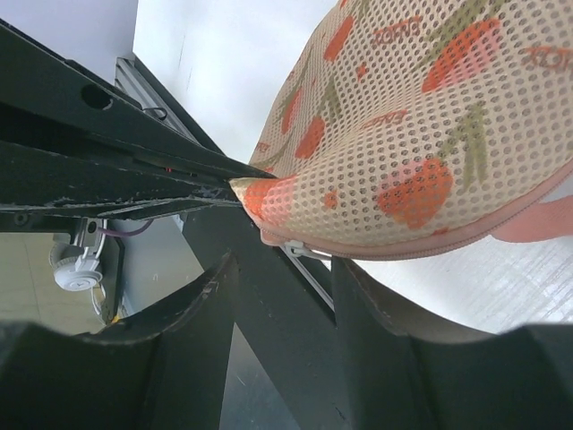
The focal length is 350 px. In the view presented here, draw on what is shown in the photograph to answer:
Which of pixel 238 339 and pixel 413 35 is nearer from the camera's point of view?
pixel 413 35

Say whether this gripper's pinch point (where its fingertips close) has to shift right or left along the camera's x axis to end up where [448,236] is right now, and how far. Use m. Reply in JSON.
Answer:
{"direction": "right", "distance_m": 0.051}

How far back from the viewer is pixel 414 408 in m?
0.06

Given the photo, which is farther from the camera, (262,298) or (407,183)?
(262,298)

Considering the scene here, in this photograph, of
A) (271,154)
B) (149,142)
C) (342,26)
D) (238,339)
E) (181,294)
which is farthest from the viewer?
(238,339)

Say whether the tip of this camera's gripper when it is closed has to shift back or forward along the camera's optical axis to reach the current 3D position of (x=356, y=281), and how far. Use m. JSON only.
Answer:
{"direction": "back", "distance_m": 0.041}

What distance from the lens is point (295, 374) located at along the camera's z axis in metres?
0.35

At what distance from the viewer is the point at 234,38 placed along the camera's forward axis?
1.276 ft

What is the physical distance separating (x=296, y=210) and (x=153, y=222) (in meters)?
0.57

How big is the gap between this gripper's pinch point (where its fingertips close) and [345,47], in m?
0.10

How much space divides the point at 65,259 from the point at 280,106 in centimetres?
86.4

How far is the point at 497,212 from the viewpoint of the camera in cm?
10.2

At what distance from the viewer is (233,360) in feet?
1.49

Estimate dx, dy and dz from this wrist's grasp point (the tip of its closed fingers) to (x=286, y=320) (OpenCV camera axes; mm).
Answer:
(0, 86, 211)

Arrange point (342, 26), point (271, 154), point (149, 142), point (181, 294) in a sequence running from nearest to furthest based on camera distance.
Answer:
point (181, 294) → point (149, 142) → point (342, 26) → point (271, 154)

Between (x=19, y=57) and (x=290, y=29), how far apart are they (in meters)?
0.26

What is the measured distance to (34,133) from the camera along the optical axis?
0.366ft

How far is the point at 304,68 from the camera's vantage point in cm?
19.4

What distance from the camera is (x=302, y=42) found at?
0.31 metres

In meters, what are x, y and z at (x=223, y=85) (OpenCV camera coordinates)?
(-0.077, -0.160, 0.416)

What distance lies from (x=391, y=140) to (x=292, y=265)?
24.6 cm

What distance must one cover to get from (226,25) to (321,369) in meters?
0.38

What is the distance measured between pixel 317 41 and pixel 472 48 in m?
0.10

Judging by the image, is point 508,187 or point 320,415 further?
point 320,415

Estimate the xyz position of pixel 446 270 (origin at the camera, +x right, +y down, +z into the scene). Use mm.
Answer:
(103, 33, 226)

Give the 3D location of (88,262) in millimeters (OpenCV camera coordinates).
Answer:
(-512, 111, 891)

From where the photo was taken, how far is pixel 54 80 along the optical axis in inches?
4.29
